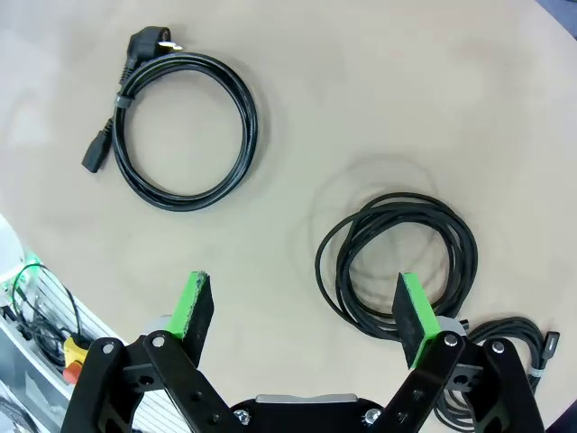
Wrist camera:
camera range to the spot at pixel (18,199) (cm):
36
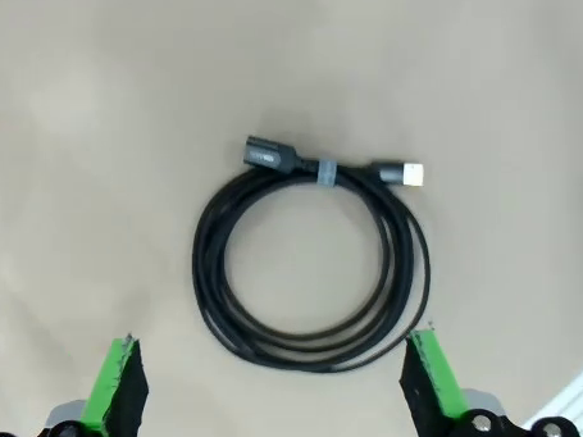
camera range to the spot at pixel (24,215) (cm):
32
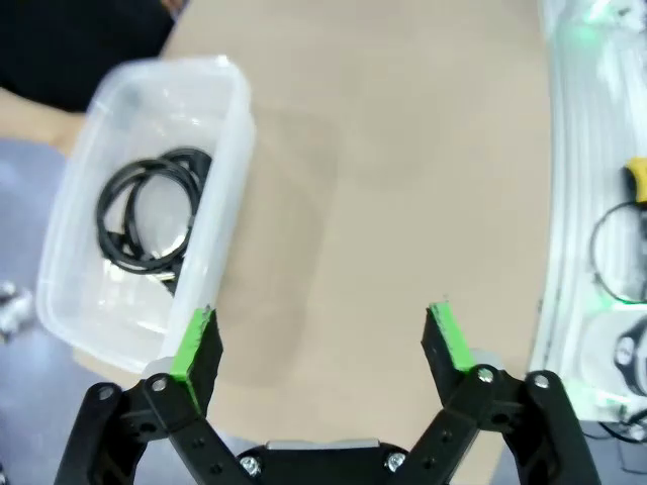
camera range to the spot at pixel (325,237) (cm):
42
